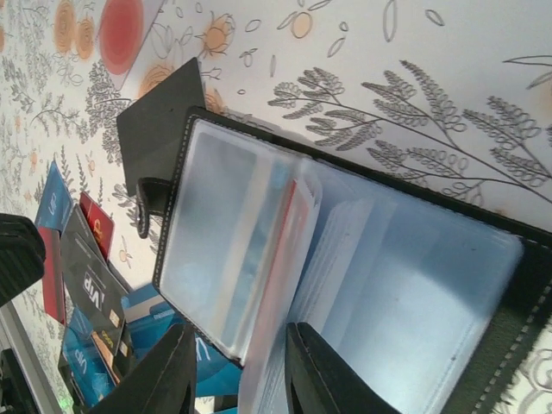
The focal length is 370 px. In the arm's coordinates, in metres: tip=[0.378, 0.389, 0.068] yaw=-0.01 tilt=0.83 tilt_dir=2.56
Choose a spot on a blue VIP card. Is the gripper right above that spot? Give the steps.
Blue VIP card: at (57, 203)
Going straight down, the gripper lands at: (335, 304)
Gap right in the image ≈ -0.272 m
Gap up in the image ≈ 0.035 m
Image right, in the arm's axes = (cos(yaw), sin(yaw)) = (cos(-0.01), sin(-0.01)) = (1.000, -0.010)
Image up, in the arm's axes = (-sin(yaw), cos(yaw)) = (0.010, 1.000)
Move = gap right · image right + gap up · image up = -0.272 · (1.000, -0.010) + 0.035 · (0.010, 1.000) = (-0.272, 0.038) m
New position = tip + move = (0.378, 0.389) + (-0.272, 0.038) = (0.106, 0.427) m
Length of the move = √((-0.272)² + 0.038²) = 0.275 m
Lined up (within 0.02 m)? 0.275 ≥ 0.02, so no
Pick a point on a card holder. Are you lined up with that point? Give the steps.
Card holder: at (425, 282)
Going straight down, the gripper lands at: (335, 304)
Gap right in the image ≈ 0.028 m
Gap up in the image ≈ 0.011 m
Image right, in the arm's axes = (cos(yaw), sin(yaw)) = (cos(-0.01), sin(-0.01)) = (1.000, -0.010)
Image up, in the arm's axes = (-sin(yaw), cos(yaw)) = (0.010, 1.000)
Move = gap right · image right + gap up · image up = 0.028 · (1.000, -0.010) + 0.011 · (0.010, 1.000) = (0.028, 0.011) m
New position = tip + move = (0.378, 0.389) + (0.028, 0.011) = (0.406, 0.400) m
Length of the move = √(0.028² + 0.011²) = 0.030 m
Lined up (within 0.02 m)? 0.030 ≥ 0.02, so no
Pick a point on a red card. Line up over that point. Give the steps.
Red card: at (100, 222)
Going straight down, the gripper lands at: (335, 304)
Gap right in the image ≈ -0.192 m
Gap up in the image ≈ 0.022 m
Image right, in the arm's axes = (cos(yaw), sin(yaw)) = (cos(-0.01), sin(-0.01)) = (1.000, -0.010)
Image up, in the arm's axes = (-sin(yaw), cos(yaw)) = (0.010, 1.000)
Move = gap right · image right + gap up · image up = -0.192 · (1.000, -0.010) + 0.022 · (0.010, 1.000) = (-0.192, 0.024) m
New position = tip + move = (0.378, 0.389) + (-0.192, 0.024) = (0.186, 0.413) m
Length of the move = √((-0.192)² + 0.024²) = 0.193 m
Lined up already (within 0.02 m)? 0.193 ≥ 0.02, so no
